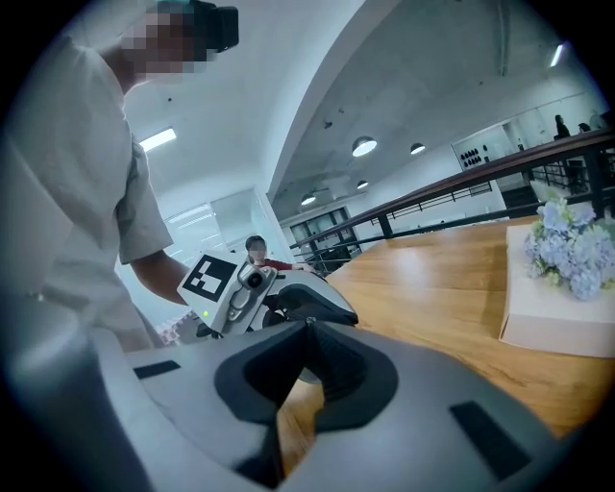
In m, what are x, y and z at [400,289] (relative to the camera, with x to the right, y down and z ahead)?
(0.245, 0.109, 0.350)

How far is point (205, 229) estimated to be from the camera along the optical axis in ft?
7.565

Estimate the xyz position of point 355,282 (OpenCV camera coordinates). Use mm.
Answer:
(171, 123, 532)

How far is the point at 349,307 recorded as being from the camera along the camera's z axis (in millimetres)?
141

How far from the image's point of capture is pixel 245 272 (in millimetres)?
156

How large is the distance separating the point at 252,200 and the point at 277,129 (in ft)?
5.488

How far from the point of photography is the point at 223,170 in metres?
2.402

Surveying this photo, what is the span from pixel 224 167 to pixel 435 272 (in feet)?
11.096

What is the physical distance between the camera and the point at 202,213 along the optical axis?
2.300 metres

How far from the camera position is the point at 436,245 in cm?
45.9

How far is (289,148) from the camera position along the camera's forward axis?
1.615 m

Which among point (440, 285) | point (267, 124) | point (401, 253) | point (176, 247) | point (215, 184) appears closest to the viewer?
point (440, 285)

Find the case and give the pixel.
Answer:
[557,322]

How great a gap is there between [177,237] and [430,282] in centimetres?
328.1

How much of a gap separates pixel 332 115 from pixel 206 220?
3.273m

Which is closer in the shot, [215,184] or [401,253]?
[401,253]

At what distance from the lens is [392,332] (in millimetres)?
236
